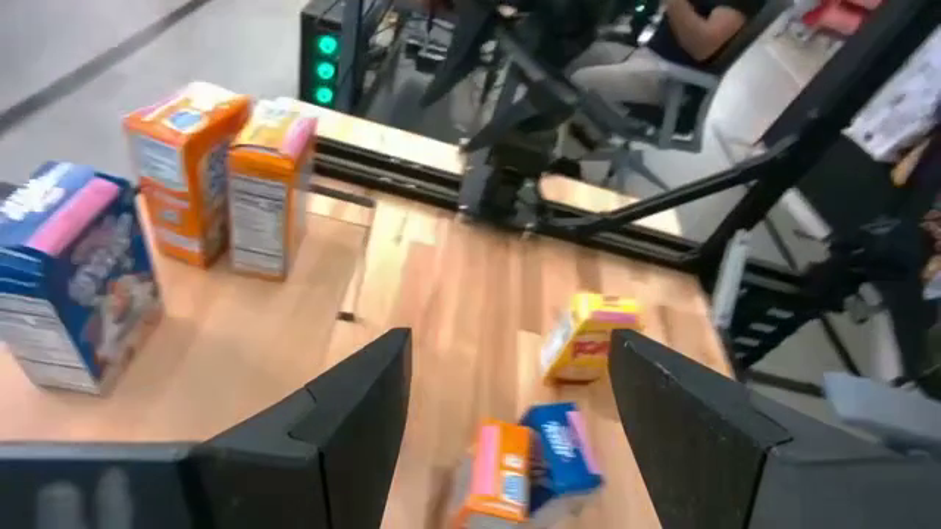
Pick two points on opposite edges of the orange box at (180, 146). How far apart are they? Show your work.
True size: about 13.0 cm
Edge pixels: (162, 252), (192, 82)
Size in the image = sqrt((192 - 162)^2 + (252 - 82)^2) = 173 px
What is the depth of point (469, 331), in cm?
59.7
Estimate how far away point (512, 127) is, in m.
0.352
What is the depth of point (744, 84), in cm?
417.8
